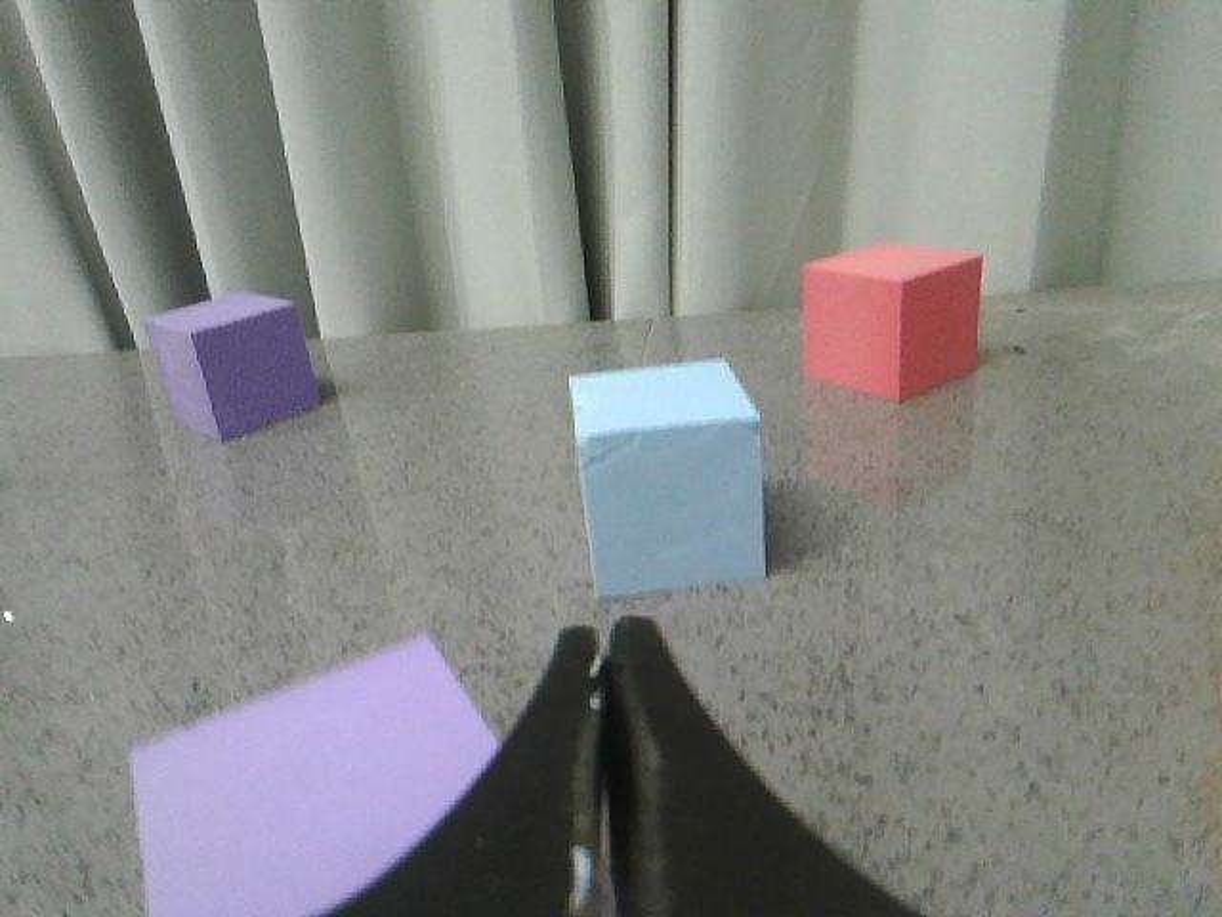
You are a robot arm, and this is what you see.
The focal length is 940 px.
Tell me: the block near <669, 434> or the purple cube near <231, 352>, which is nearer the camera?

The block

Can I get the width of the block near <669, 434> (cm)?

5.9 cm

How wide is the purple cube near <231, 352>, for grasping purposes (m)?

0.077 m

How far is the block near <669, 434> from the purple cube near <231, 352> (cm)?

28.8 cm

